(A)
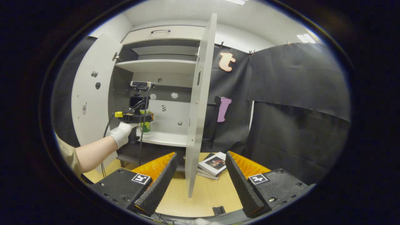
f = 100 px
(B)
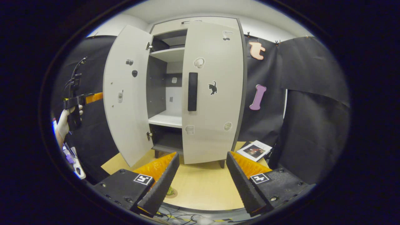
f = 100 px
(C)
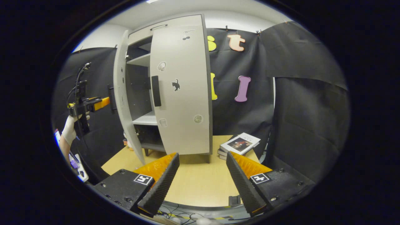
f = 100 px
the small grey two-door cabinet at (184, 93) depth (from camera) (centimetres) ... 42.1
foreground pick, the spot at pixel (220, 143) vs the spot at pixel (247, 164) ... spot at pixel (247, 164)
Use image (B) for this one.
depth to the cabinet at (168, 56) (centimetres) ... 49.6
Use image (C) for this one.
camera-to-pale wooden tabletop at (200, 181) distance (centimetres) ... 45.9
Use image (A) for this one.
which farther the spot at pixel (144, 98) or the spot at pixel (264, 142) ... spot at pixel (264, 142)
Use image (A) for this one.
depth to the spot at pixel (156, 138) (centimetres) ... 52.4
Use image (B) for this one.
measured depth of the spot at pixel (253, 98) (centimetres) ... 90.8
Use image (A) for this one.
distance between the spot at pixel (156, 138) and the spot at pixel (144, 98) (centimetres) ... 29.8
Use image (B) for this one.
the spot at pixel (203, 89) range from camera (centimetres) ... 38.0
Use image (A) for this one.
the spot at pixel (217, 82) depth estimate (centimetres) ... 97.3
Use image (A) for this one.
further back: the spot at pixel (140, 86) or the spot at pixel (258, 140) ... spot at pixel (258, 140)
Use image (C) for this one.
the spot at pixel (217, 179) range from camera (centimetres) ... 45.4
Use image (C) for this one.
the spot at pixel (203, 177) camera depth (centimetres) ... 48.7
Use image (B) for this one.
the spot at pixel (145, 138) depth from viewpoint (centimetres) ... 50.0
